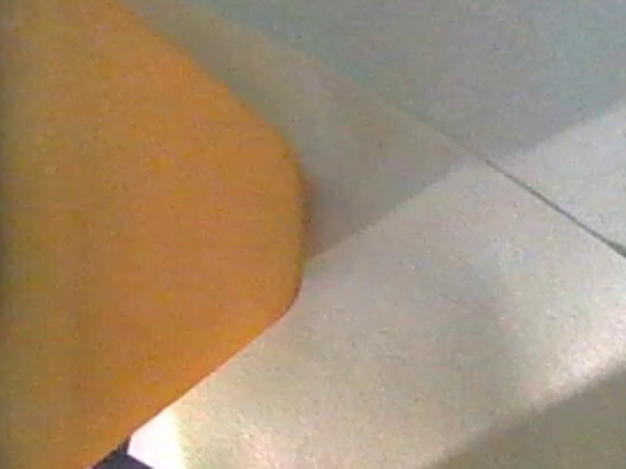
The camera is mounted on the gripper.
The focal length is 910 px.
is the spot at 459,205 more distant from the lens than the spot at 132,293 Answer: Yes.
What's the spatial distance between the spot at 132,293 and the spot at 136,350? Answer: Roughly 0.4 cm in a straight line.
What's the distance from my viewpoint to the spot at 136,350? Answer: It's roughly 6.3 cm from the lens.
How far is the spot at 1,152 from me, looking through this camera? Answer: Approximately 5.3 cm.
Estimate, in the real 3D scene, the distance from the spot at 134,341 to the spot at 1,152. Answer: Looks like 1.7 cm.
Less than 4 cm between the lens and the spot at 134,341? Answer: No.
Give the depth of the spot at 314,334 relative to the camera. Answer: It's 9.0 cm away.
